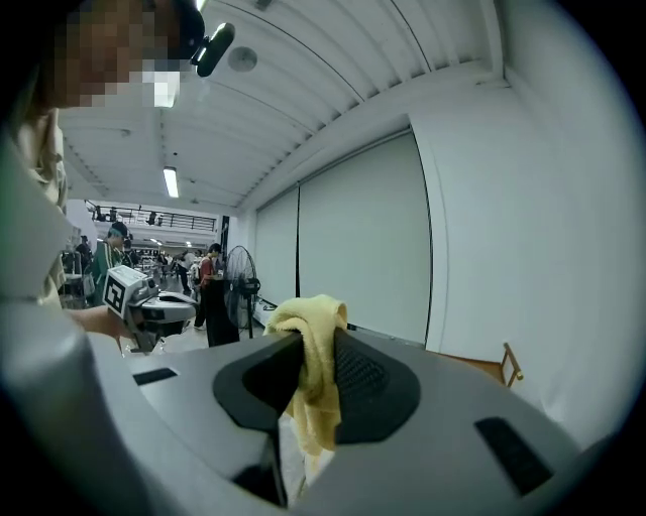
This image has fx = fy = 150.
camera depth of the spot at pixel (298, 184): 2.4 m
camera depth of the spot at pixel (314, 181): 2.1 m
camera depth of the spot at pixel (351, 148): 1.6 m
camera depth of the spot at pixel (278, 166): 2.4 m
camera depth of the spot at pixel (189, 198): 3.1 m
